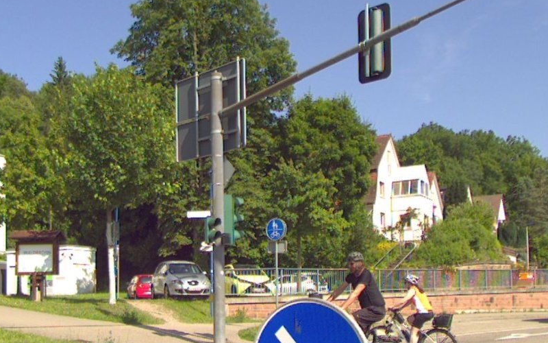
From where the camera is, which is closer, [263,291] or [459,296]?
[263,291]

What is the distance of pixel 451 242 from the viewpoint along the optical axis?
153 ft

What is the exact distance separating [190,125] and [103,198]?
5.87 meters

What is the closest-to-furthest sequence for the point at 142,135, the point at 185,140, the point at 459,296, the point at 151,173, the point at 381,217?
1. the point at 185,140
2. the point at 151,173
3. the point at 142,135
4. the point at 459,296
5. the point at 381,217

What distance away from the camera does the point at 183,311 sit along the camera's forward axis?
22369 mm

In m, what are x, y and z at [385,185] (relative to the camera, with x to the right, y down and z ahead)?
(9.13, 1.26, 58.78)

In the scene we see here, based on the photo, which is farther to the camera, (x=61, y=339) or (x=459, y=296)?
(x=459, y=296)

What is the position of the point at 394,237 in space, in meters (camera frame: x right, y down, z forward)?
(8.32, 4.49, 49.04)

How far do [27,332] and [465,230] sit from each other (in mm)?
39101

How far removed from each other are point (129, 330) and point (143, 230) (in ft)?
119

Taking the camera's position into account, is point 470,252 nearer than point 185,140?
No

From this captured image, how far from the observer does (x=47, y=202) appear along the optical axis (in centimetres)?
2614

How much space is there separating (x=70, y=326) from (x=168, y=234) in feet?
89.2

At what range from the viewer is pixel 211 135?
15582mm

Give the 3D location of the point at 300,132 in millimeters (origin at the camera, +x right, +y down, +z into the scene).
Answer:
(1545, -2377, 45325)

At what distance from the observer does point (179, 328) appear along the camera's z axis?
57.4ft

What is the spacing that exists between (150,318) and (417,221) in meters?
31.1

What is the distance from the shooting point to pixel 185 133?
16706 mm

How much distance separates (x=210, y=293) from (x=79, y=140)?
8.63 m

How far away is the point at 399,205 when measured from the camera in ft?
190

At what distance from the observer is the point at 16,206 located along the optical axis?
75.9 feet

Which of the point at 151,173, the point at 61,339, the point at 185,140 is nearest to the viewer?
the point at 61,339

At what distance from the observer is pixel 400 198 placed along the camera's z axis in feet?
190
